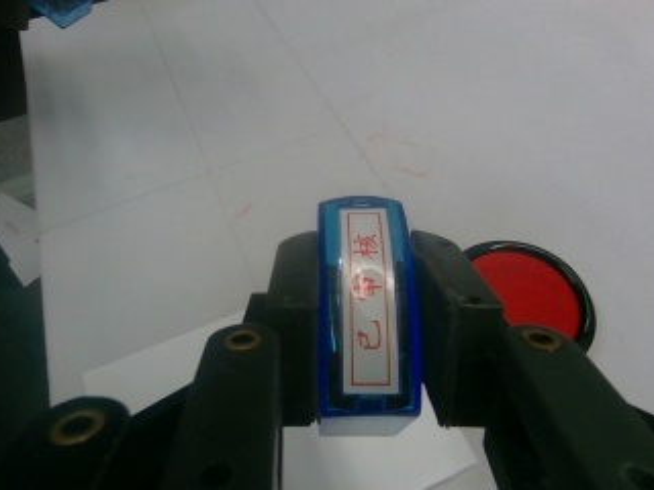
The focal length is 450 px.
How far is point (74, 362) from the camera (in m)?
0.216
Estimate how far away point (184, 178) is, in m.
0.278
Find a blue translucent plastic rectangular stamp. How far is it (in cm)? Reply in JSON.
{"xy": [368, 303], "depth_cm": 8.2}
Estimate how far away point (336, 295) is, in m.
0.083
